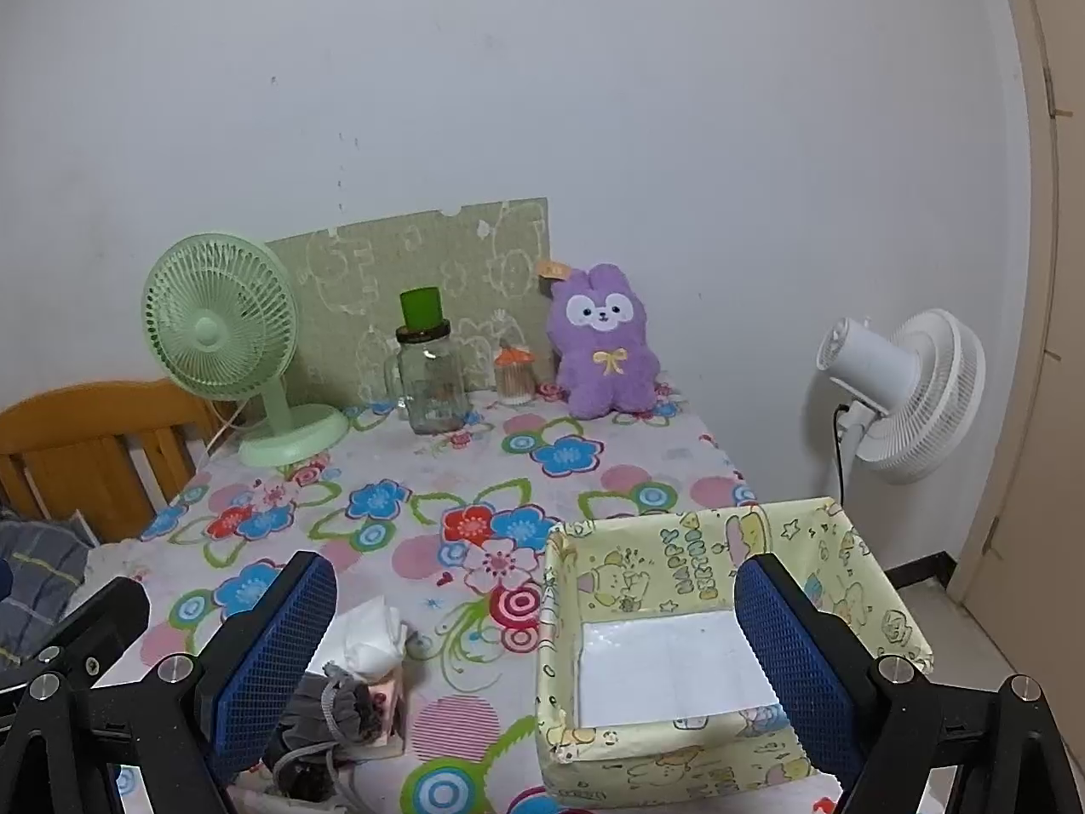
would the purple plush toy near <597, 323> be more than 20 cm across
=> no
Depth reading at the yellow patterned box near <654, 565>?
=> 32.7 cm
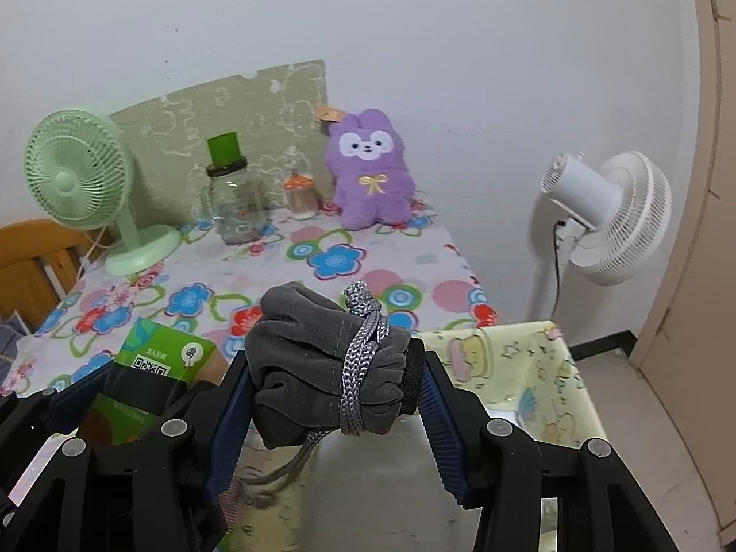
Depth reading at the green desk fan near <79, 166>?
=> 42.0 cm
